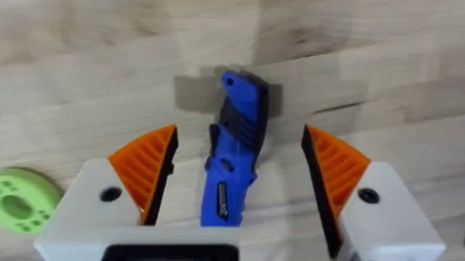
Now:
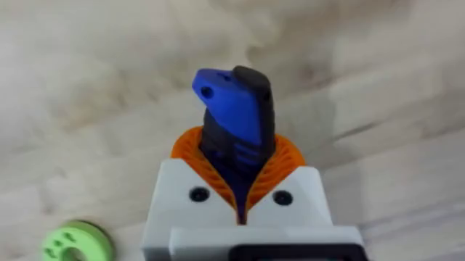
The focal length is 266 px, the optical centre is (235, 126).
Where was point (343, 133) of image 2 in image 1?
[324, 108]
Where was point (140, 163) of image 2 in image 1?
[92, 115]
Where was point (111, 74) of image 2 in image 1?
[50, 0]
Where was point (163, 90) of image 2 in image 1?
[121, 32]
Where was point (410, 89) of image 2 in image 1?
[406, 71]
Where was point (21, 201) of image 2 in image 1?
out of view
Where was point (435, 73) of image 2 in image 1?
[438, 57]
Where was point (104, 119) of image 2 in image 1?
[45, 58]
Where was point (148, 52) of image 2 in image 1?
out of view
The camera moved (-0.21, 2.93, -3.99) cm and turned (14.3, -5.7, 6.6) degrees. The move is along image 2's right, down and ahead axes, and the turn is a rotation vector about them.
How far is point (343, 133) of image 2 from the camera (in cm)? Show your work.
Same point in image 1: (324, 108)
Lens distortion: small
Without the rotation = (324, 108) rotated by (-14.3, 5.7, -6.6) degrees = (357, 163)
Parallax in y = 163 - 133 = 30 px
Pixels from centre = 163 - 126 = 37 px
Depth = (focal length × move down - pixels from centre × move ahead) / parallax = (266 × 2.93 - 37 × (-3.99)) / 30 = (779.38 - (-147.63)) / 30 = 927.01 / 30 = 30.9 cm
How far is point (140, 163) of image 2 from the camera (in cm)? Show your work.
Same point in image 1: (92, 115)
Lens distortion: small
Without the rotation = (92, 115) rotated by (-14.3, 5.7, -6.6) degrees = (125, 196)
Parallax in y = 196 - 163 = 33 px
Pixels from centre = 196 - 126 = 70 px
Depth = (focal length × move down - pixels from centre × move ahead) / parallax = (266 × 2.93 - 70 × (-3.99)) / 33 = (779.38 - (-279.3)) / 33 = 1058.68 / 33 = 32.1 cm
